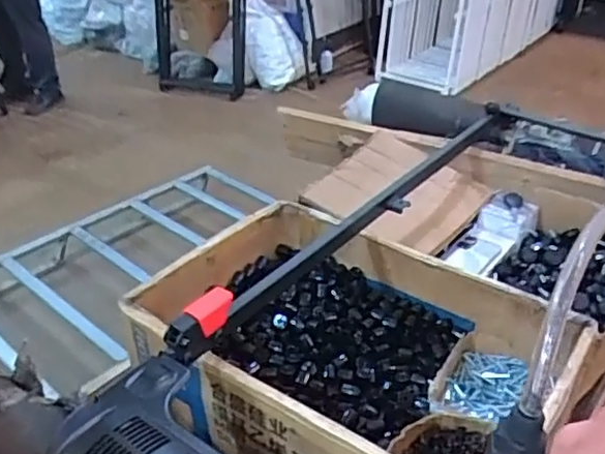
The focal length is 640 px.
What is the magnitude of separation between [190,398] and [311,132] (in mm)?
766

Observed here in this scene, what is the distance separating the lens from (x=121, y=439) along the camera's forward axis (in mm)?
567

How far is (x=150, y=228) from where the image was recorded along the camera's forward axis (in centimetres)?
268.3

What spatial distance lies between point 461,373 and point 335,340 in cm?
18.5

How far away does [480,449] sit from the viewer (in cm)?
75.4

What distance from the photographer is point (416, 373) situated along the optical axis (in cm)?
89.6

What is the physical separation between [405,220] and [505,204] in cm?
19.9

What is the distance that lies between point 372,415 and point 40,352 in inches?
66.30

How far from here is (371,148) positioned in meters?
1.287

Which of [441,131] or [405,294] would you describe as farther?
[441,131]

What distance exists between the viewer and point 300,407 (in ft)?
2.231

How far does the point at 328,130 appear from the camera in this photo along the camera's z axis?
1.381 meters

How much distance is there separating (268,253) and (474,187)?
0.408 meters

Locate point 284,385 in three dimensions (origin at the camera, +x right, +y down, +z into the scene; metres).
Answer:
(-0.024, 0.218, 0.878)

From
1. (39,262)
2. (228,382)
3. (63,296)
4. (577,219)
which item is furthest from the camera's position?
(39,262)

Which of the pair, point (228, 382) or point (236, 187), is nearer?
point (228, 382)

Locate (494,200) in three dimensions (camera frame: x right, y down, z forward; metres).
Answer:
(0.351, -0.049, 1.155)

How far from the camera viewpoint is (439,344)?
908 mm

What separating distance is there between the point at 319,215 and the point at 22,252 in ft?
5.812

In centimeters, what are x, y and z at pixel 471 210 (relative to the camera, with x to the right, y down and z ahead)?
(30.7, -3.0, 115.3)

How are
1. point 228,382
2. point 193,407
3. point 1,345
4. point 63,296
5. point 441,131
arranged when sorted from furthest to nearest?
point 63,296, point 1,345, point 441,131, point 193,407, point 228,382

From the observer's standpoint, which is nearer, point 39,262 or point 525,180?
point 525,180

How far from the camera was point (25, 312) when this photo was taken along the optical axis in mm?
2266
